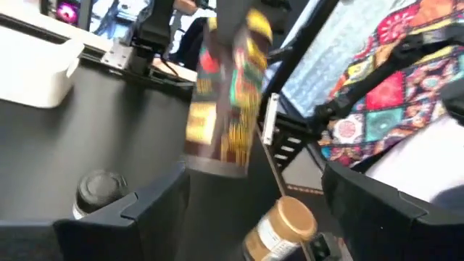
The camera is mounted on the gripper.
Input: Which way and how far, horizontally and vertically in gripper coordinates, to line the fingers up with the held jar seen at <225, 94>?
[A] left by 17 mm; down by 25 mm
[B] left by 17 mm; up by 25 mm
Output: B
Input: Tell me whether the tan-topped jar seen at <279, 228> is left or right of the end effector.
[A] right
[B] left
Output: A
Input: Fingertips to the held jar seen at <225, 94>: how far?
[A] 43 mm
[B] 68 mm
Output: B
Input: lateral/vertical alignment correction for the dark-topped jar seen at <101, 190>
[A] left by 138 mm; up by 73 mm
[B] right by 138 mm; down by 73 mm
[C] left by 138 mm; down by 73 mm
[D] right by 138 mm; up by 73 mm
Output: C
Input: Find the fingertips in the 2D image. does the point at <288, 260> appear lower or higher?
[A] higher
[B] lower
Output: B
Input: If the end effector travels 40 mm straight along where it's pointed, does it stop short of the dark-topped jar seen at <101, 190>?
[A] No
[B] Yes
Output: B
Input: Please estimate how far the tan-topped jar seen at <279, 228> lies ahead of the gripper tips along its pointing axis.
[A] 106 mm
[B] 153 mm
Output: B
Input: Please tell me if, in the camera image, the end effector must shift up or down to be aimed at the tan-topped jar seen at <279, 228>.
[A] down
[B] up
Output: A
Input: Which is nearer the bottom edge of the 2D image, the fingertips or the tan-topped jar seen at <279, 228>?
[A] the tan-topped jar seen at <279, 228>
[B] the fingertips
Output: A
